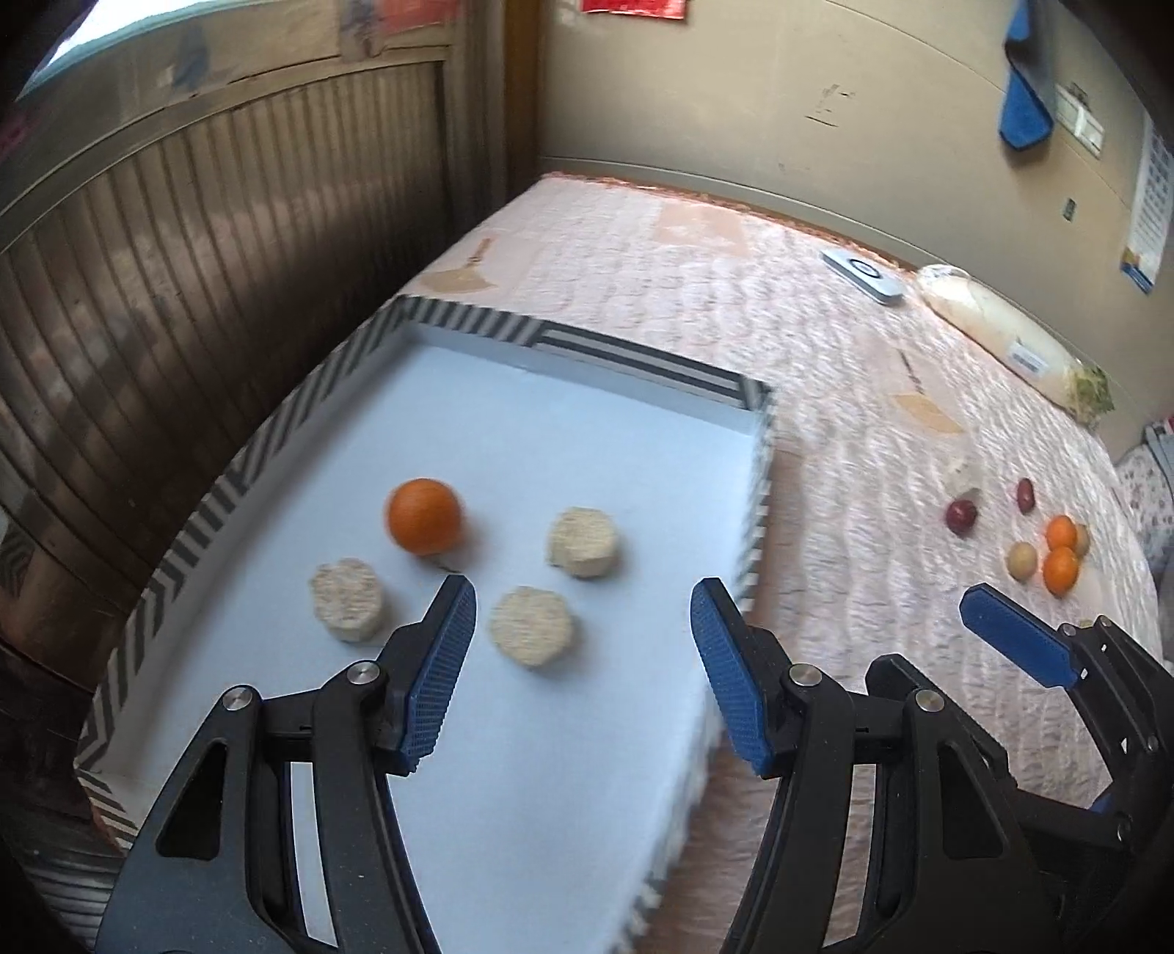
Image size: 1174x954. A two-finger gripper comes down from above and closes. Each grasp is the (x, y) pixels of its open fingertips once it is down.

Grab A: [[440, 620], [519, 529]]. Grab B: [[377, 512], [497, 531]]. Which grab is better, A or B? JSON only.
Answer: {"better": "B", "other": "misses"}

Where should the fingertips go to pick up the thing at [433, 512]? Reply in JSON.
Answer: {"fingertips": [[374, 558], [488, 509]]}

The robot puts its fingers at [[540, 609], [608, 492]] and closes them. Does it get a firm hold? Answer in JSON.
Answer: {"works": false, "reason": "blocked"}

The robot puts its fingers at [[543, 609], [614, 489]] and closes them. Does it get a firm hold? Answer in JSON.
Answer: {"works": false, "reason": "blocked"}

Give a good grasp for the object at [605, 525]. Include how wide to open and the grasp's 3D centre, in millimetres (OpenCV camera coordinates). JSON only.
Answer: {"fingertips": [[525, 543], [638, 556]], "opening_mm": 48, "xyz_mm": [1, 30, 188]}

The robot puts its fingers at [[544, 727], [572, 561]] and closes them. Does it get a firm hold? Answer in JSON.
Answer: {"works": false, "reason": "blocked"}

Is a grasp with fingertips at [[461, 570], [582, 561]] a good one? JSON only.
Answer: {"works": false, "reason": "misses"}

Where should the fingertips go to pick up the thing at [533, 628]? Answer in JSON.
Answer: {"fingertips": [[466, 642], [596, 625]]}

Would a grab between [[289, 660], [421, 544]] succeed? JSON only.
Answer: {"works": false, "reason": "blocked"}

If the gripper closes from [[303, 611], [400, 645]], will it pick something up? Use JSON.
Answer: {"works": true}

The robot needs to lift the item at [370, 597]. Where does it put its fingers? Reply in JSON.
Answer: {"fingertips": [[355, 542], [359, 682]]}

